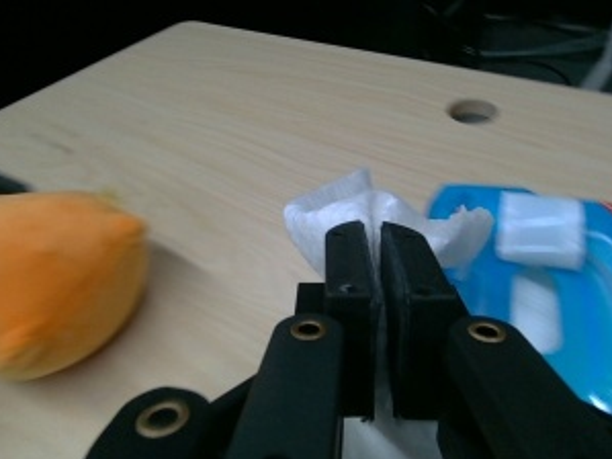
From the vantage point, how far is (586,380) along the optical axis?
0.561 ft

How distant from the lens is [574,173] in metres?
0.35

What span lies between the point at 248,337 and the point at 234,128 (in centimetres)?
26.7

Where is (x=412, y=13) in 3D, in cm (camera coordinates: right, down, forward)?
(40.0, -81.0, 163.6)

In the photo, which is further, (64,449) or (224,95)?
(224,95)

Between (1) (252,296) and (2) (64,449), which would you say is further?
(1) (252,296)

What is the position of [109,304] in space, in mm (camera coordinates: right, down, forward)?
(-120, 46, 277)

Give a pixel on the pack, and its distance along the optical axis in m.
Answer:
[574, 308], 0.193 m

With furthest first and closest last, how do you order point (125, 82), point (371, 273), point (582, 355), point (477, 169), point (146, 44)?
1. point (146, 44)
2. point (125, 82)
3. point (477, 169)
4. point (582, 355)
5. point (371, 273)

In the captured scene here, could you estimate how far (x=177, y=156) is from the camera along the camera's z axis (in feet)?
1.50

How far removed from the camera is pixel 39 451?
25.8 cm

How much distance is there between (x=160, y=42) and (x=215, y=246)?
1.653 feet

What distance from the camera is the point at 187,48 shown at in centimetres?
68.0

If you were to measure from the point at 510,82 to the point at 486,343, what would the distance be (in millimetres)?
482

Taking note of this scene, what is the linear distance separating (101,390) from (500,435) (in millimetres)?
283

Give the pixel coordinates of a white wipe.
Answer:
(334,205)

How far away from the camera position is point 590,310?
0.626 ft

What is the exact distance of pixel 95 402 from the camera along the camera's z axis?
0.27 metres

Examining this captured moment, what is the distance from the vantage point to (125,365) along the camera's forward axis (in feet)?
0.95
